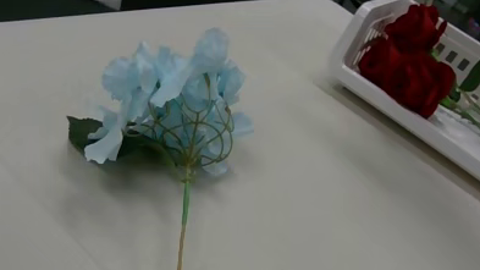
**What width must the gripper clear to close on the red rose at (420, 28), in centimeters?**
~8 cm.

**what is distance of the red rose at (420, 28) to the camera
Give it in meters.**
~0.73 m.

